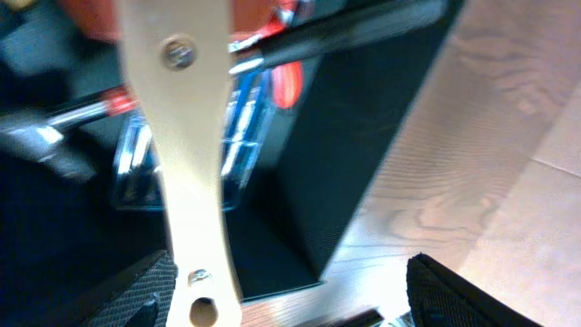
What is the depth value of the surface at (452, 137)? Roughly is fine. In camera coordinates, the surface at (452, 137) has a depth of 368 mm.
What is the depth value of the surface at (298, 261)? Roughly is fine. In camera coordinates, the surface at (298, 261) has a depth of 174 mm.
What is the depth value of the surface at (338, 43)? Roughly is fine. In camera coordinates, the surface at (338, 43) has a depth of 113 mm.
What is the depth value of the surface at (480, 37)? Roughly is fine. In camera coordinates, the surface at (480, 37) has a depth of 299 mm.
